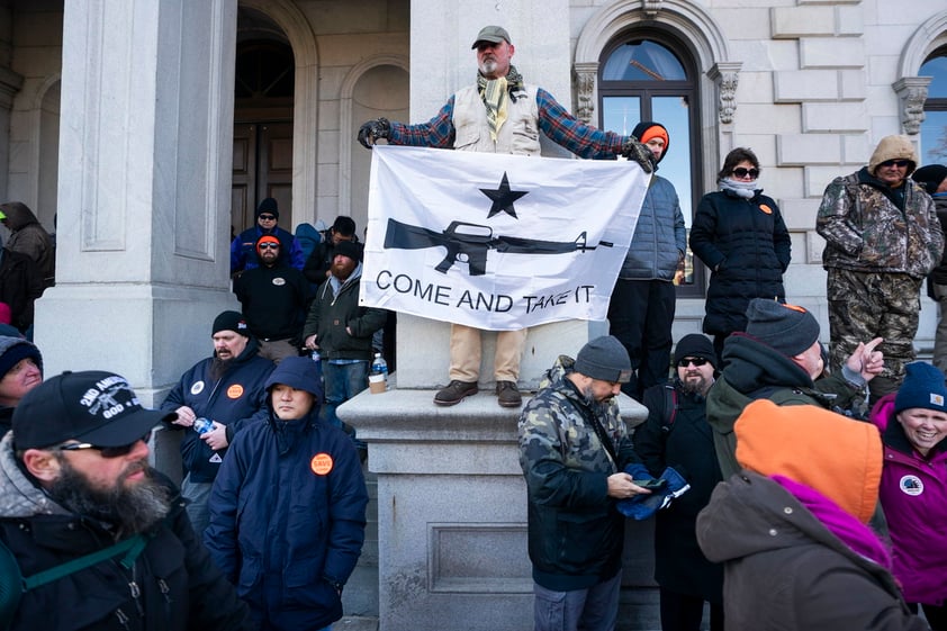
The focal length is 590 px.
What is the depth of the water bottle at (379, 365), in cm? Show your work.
Endpoints: (379, 352), (379, 377)
Physical span ≈ 19.3 cm
Span in pixels = 377 - 352 = 25 px
Distance = focal length × physical span / span in pixels = 590 × 19.3 / 25 = 455.5 cm
